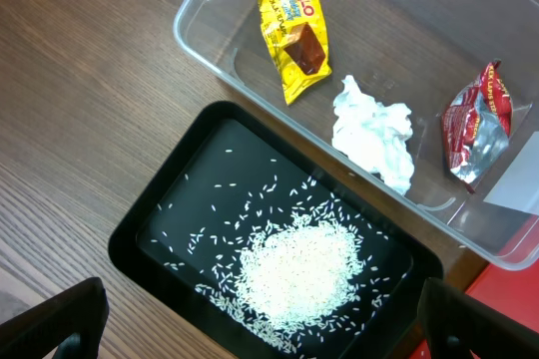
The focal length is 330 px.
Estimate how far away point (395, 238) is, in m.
0.330
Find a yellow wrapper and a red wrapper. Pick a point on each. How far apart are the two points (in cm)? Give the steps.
Yellow wrapper: at (290, 16), depth ≈ 27.1 cm
Red wrapper: at (477, 115), depth ≈ 27.7 cm
Difference across the image ≈ 18.1 cm
Depth difference = 27.7 - 27.1 = 0.6 cm
Distance = √(difference across the image² + depth difference²) = √(18.1² + 0.6²) = 18.1 cm
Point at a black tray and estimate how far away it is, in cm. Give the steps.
Pixel: (171, 212)
Edges: (215, 339), (334, 180)
Span in pixels = √((334 - 215)² + (339 - 180)²) = 199 px
Physical span ≈ 20.2 cm
Distance = focal length · physical span / span in pixels = 330 · 20.2 / 199 = 33.5 cm
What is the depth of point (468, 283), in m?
0.333
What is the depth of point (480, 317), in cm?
7.0
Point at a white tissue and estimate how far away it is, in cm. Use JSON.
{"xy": [372, 126], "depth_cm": 29.6}
